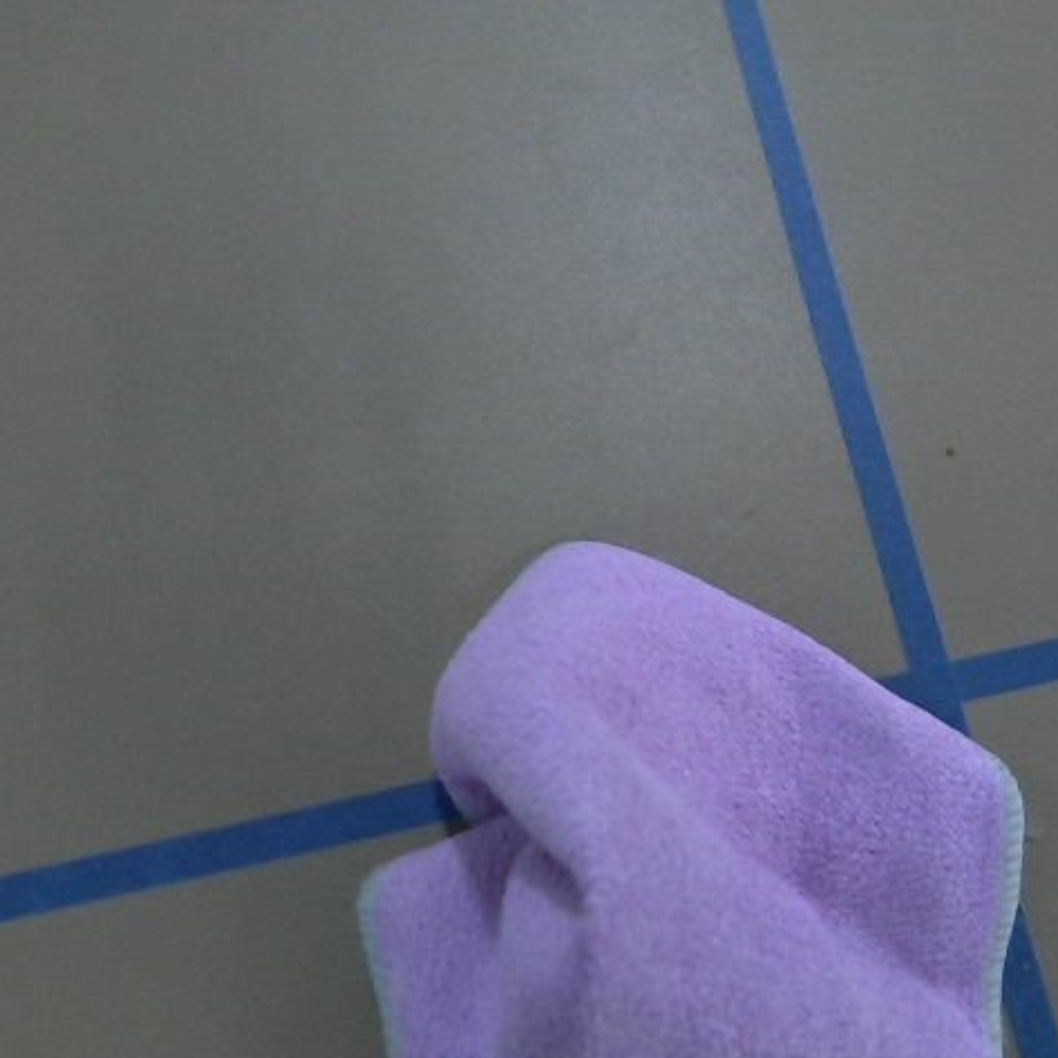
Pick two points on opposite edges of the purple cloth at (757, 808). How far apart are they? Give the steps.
Actual size ≈ 12.2 cm
Edges: (461, 808), (1018, 808)
Size in the image = 1018 - 461 = 557 px
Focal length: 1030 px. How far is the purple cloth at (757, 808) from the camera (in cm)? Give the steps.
Depth = focal length · actual size / size in the image = 1030 · 12.2 / 557 = 22.6 cm
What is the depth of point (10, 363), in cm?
26.9
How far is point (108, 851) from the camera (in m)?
0.24
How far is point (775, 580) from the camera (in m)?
0.26
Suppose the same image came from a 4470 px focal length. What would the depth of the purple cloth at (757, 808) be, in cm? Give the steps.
Depth = focal length · actual size / size in the image = 4470 · 12.2 / 557 = 97.9 cm
